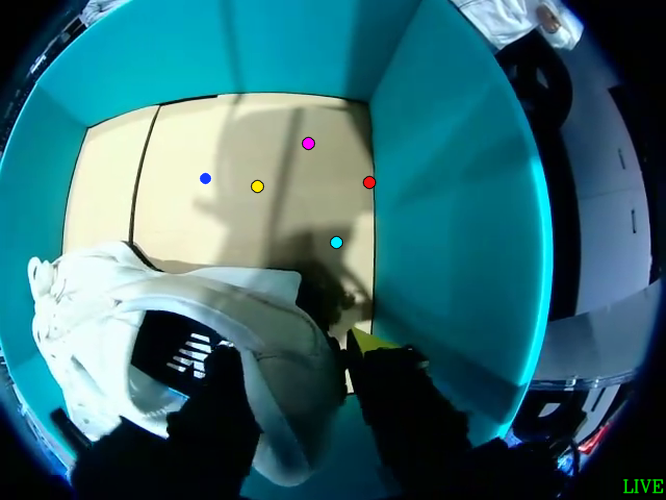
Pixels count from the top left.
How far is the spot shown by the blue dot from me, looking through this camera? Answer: I'd estimate 6.0 in.
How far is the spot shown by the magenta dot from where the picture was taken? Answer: Depth: 6.6 in.
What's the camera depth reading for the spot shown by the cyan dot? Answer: It's roughly 6.6 in from the lens.
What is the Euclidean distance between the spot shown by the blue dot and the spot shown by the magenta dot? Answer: 3.5 in
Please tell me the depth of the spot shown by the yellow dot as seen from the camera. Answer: 6.3 in.
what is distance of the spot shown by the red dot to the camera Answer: Looks like 6.9 in.
